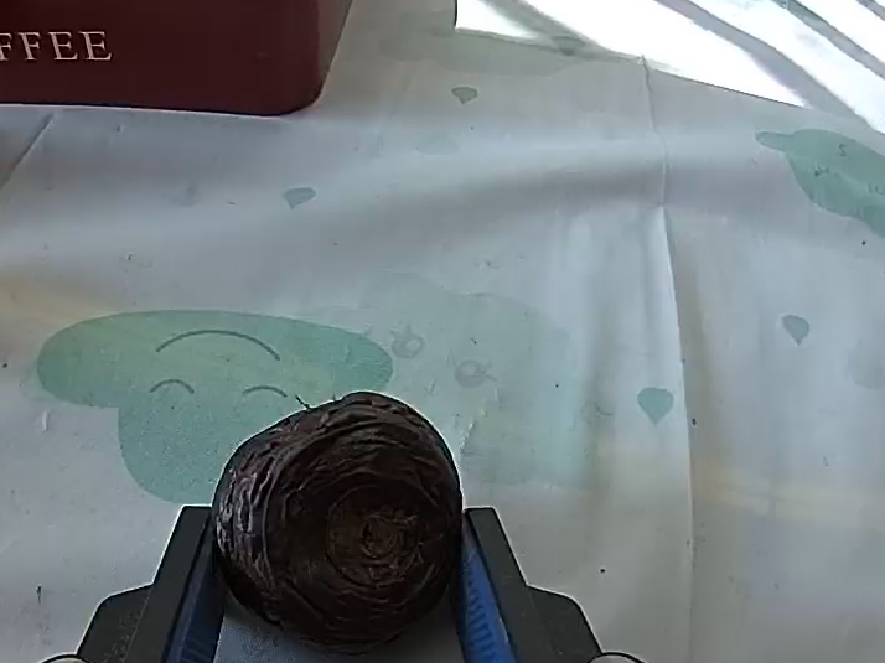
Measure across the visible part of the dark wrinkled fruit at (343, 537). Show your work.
Real span ~ 3.7 cm
Edges: (299, 411), (382, 646)
Apparent span = sqrt((382 - 299)**2 + (646 - 411)**2) = 249 px
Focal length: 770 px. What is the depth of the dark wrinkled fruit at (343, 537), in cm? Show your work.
Depth = focal length * real span / apparent span = 770 * 3.7 / 249 = 11.4 cm
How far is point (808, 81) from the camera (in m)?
0.228
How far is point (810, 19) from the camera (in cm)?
26.1
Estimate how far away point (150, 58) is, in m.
0.193
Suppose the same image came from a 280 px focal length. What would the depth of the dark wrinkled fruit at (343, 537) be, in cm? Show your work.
Depth = focal length * real span / apparent span = 280 * 3.7 / 249 = 4.2 cm
